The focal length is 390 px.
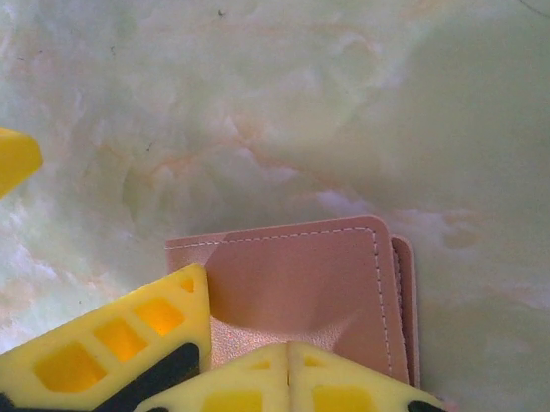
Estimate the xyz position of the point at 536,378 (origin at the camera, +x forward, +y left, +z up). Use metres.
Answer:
(0.085, -0.059, -0.039)

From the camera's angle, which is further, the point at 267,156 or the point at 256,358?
the point at 267,156

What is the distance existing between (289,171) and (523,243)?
0.202ft

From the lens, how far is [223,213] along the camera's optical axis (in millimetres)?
128

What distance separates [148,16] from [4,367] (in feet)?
0.39

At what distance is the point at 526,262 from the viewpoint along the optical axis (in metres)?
0.09

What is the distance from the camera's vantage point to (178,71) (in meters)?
0.13

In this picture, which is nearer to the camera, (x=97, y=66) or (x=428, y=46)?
(x=428, y=46)

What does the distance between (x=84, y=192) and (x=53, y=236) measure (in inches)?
1.28

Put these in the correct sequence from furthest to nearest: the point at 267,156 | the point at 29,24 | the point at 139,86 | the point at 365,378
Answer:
the point at 29,24, the point at 139,86, the point at 267,156, the point at 365,378

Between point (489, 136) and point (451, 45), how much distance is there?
2.3cm

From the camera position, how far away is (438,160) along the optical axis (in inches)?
3.66

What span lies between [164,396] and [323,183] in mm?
66

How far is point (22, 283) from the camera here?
0.20m

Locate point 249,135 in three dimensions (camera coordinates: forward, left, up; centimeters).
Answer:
(12.0, 0.8, 2.2)

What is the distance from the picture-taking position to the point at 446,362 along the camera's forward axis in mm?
95

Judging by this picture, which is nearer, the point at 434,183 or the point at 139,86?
the point at 434,183

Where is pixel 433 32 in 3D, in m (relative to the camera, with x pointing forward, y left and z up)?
(0.092, -0.038, 0.041)

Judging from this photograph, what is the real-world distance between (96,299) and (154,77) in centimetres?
9.6

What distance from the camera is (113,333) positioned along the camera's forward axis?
0.277ft

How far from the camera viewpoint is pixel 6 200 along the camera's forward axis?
0.20 meters

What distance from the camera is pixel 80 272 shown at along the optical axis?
0.17 m

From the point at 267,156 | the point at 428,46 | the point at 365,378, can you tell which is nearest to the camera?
the point at 365,378
